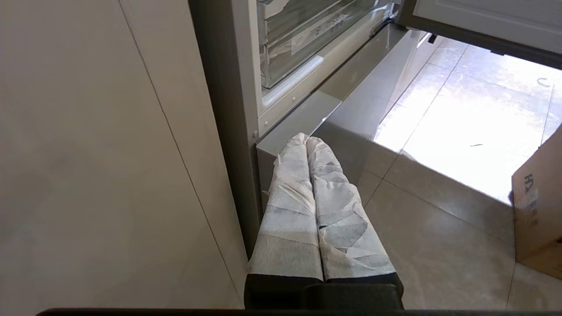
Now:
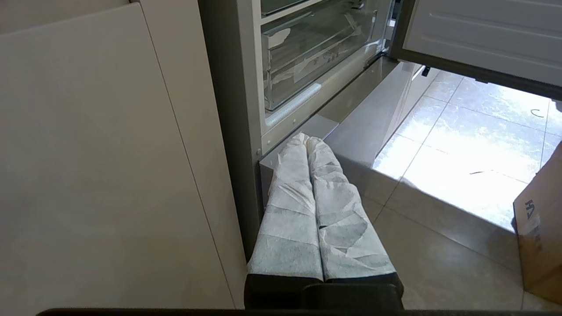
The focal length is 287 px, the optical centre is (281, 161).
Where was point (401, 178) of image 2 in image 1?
[401, 150]
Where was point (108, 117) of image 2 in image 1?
[80, 105]
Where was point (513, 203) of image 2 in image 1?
[511, 177]
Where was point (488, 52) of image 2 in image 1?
[508, 19]
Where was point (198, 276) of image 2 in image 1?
[195, 259]
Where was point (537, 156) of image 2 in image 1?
[540, 128]
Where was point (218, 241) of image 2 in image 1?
[214, 224]
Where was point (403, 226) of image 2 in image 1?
[401, 199]
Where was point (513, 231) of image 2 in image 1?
[509, 204]
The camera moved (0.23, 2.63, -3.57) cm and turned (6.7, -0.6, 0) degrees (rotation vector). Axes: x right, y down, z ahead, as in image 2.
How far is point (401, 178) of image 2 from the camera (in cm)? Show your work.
Match in image 1: (401, 150)
Lens distortion: small
With the camera's turn undone = (401, 150) rotated by (-6.7, 0.6, 0) degrees = (405, 184)
Shift in y = 184 - 178 = 6 px, too small to triangulate
Estimated depth ≈ 141.5 cm
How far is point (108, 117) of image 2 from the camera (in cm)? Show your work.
Match in image 1: (80, 105)
Lens distortion: small
With the camera's turn undone = (80, 105) rotated by (-6.7, 0.6, 0) degrees = (88, 139)
Shift in y = 139 - 117 = 22 px
Pixels from centre = 139 - 161 = -22 px
Depth = (focal length · move down - pixels from centre · move ahead) / shift = (287 · 2.63 - (-22) · (-3.57)) / 22 = (754.81 - 78.54) / 22 = 676.27 / 22 = 30.7 cm
